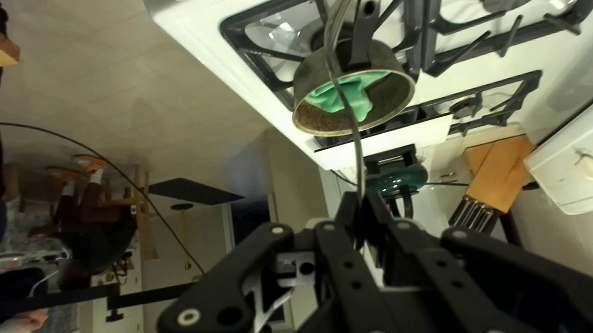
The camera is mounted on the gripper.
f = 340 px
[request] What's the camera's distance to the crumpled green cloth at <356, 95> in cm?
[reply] 44.5
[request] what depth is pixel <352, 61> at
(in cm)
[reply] 36.9
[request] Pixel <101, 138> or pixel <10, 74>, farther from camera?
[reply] pixel <101, 138>
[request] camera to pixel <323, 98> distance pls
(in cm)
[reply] 43.6
